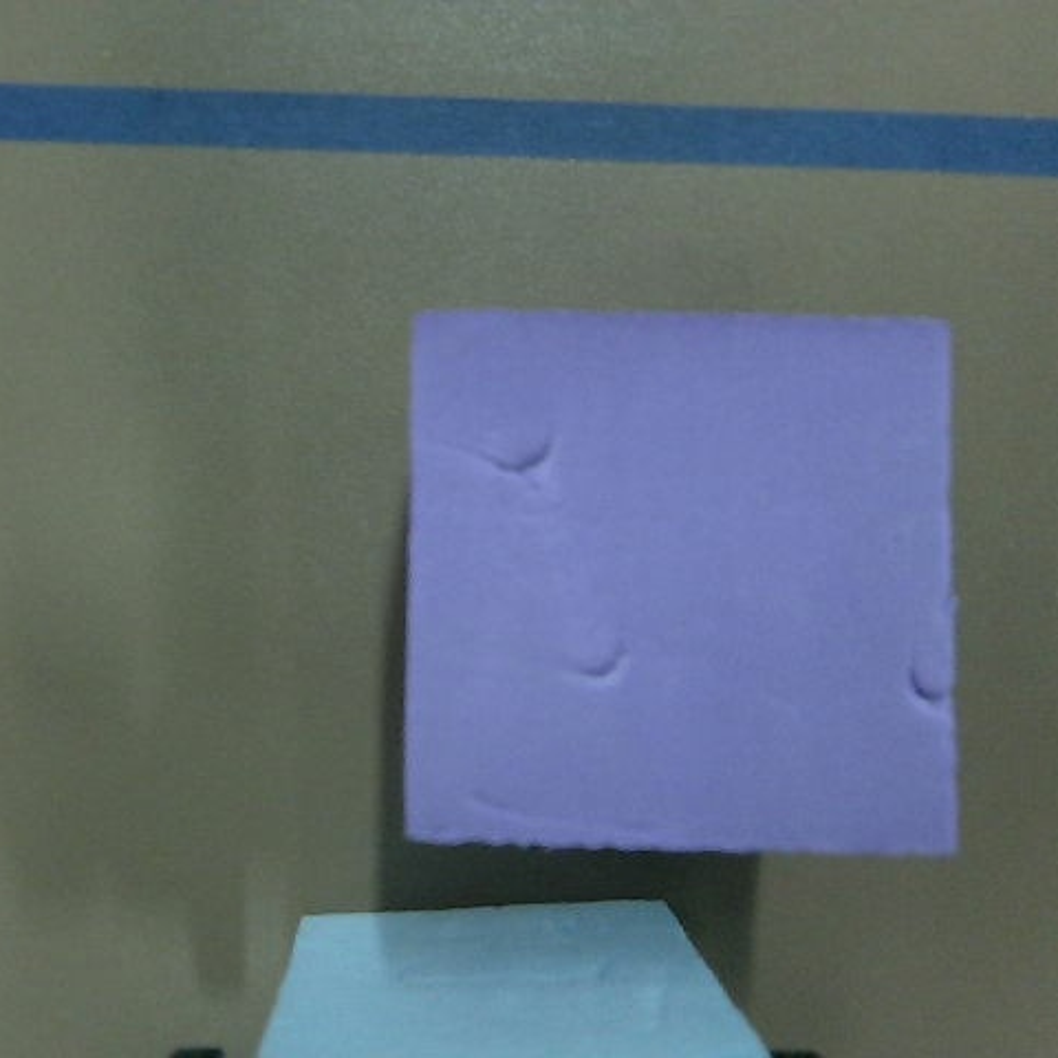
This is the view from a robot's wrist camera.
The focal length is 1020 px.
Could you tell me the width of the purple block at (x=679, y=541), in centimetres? around 6.0 centimetres
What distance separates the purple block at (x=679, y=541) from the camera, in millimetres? around 114 millimetres
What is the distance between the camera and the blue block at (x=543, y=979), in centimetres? around 14.2 centimetres
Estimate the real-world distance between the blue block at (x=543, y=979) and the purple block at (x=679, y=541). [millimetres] around 69 millimetres
